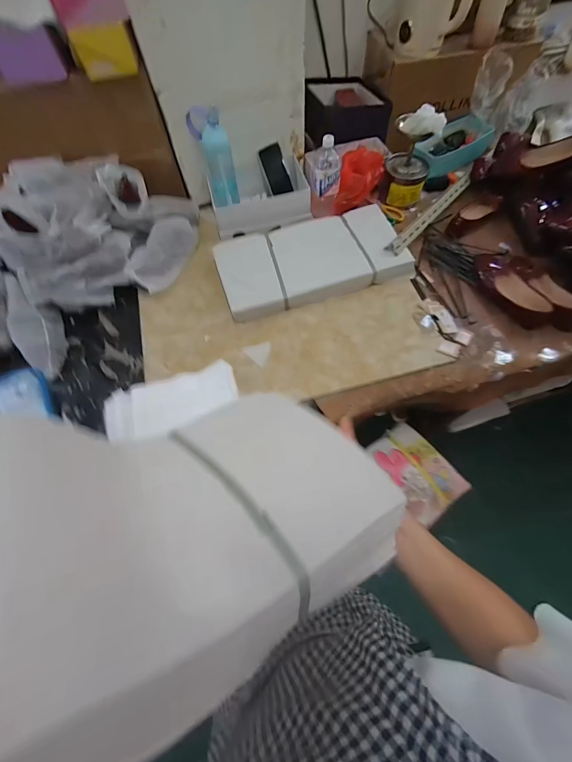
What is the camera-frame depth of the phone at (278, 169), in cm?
104.3
